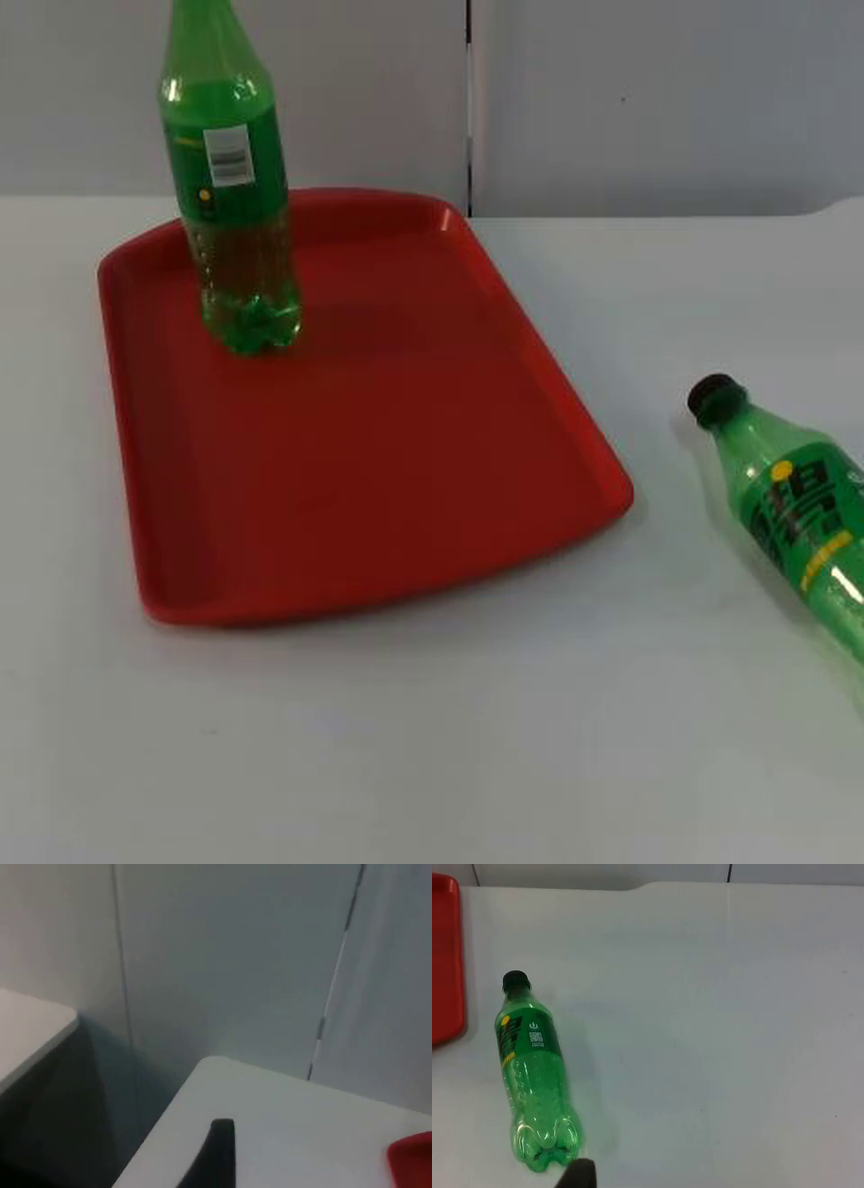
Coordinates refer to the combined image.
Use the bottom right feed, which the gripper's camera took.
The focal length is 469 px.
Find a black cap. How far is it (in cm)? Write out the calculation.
Pixel: (515, 980)
Endpoints: (503, 982), (527, 978)
Size in the image = √((527 − 503)² + (982 − 978)²) = 24 px
True size ≈ 2.8 cm
Depth = focal length × true size / size in the image = 469 × 2.8 / 24 = 54.7 cm
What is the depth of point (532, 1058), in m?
0.436
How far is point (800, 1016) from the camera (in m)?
0.542
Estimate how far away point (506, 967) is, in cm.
61.0
